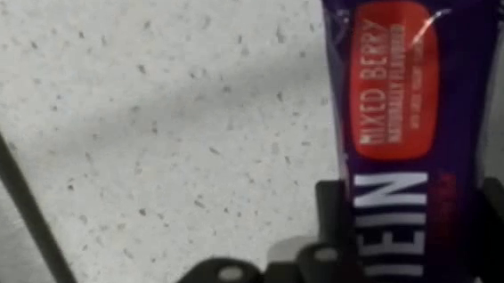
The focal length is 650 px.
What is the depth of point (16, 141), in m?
0.230
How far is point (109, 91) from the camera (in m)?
0.220
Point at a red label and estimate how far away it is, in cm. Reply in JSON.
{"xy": [394, 81], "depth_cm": 13.6}
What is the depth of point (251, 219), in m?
0.235
